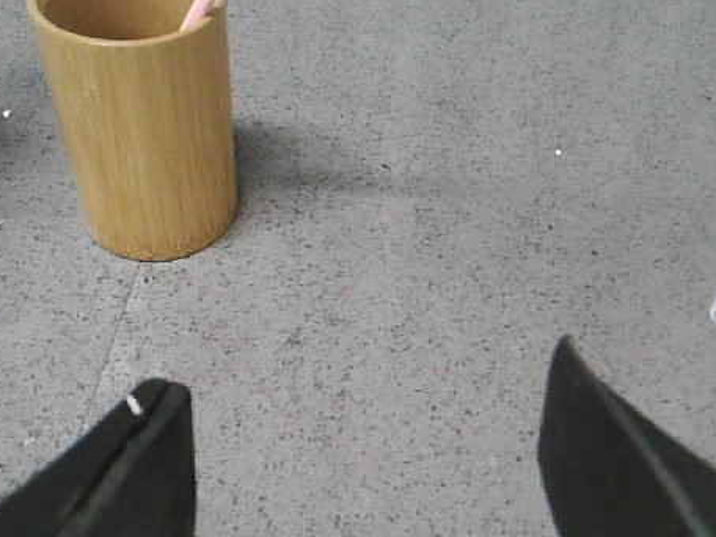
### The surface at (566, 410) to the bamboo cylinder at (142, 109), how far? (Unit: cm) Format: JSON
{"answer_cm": 26.2}

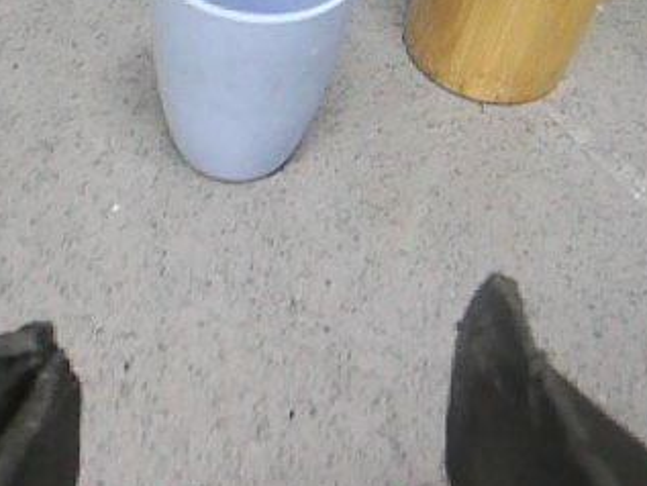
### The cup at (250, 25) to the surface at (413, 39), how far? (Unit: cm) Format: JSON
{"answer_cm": 16.2}

